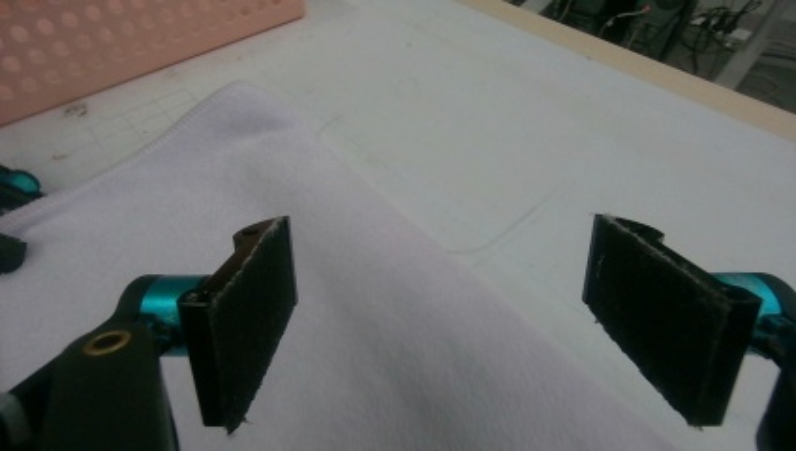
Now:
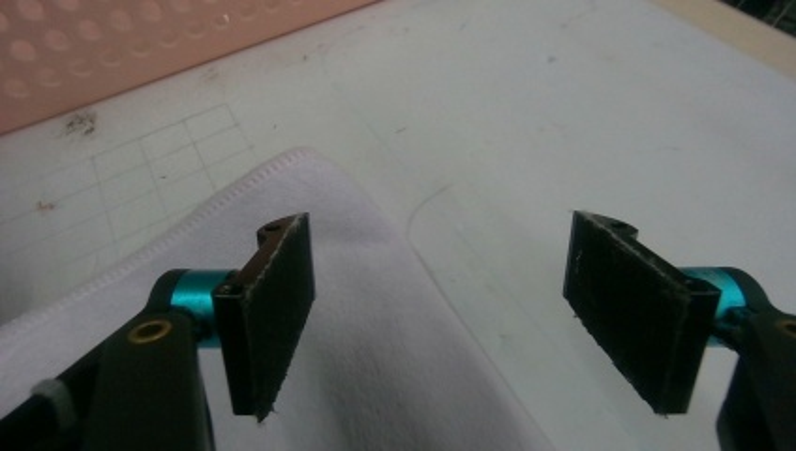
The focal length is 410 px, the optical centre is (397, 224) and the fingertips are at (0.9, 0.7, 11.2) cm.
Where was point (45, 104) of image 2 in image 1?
[50, 96]
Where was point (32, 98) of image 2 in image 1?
[40, 92]
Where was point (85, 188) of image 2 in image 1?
[87, 144]
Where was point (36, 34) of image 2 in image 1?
[47, 44]
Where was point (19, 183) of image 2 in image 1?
[34, 147]
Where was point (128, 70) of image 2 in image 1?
[108, 72]
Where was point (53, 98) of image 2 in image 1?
[55, 92]
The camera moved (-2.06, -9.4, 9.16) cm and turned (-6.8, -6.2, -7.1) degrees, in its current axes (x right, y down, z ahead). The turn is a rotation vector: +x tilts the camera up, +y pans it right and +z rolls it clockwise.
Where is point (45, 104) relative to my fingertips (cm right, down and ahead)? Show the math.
Match in image 1: (50, 96)
Lens distortion: small
Without the rotation = (50, 96) rotated by (6.8, 6.2, 7.1) degrees = (126, 14)
Disparity in y = 14 - 104 = -90 px
Pixels from centre = 14 - 224 = -210 px
Depth = (focal length * move down - pixels from centre * move ahead) / disparity = (410 * (-9.4) - (-210) * 9.16) / (-90) = (-3854 - (-1923.6)) / (-90) = -1930.4 / (-90) = 21.4 cm
Right of the camera ≈ -18.6 cm
Down from the camera ≈ -6.4 cm
From the fingertips = (right, down, depth) - fingertips = (-18.6, -6.4, 21.4) - (0.9, 0.7, 11.2) = (-19.5, -7.1, 10.2) cm
Between the fingers? no
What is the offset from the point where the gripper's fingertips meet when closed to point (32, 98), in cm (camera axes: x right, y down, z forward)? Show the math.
Match in image 1: (40, 92)
Lens distortion: small
Without the rotation = (40, 92) rotated by (6.8, 6.2, 7.1) degrees = (117, 9)
Disparity in y = 9 - 98 = -89 px
Pixels from centre = 9 - 224 = -215 px
Depth = (focal length * move down - pixels from centre * move ahead) / disparity = (410 * (-9.4) - (-215) * 9.16) / (-89) = (-3854 - (-1969.4)) / (-89) = -1884.6 / (-89) = 21.2 cm
Right of the camera ≈ -19.1 cm
Down from the camera ≈ -6.6 cm
From the fingertips = (right, down, depth) - fingertips = (-19.1, -6.6, 21.2) - (0.9, 0.7, 11.2) = (-20.0, -7.3, 10.0) cm
Between the fingers? no
